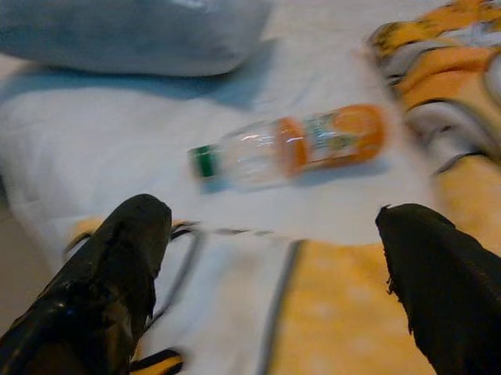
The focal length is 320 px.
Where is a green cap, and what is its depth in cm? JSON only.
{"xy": [204, 156], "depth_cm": 28.0}
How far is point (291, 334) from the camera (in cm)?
17.8
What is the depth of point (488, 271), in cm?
6.3
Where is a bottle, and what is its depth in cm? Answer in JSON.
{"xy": [263, 154], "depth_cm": 30.5}
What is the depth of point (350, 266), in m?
0.201
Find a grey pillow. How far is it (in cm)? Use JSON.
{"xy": [145, 37], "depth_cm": 39.0}
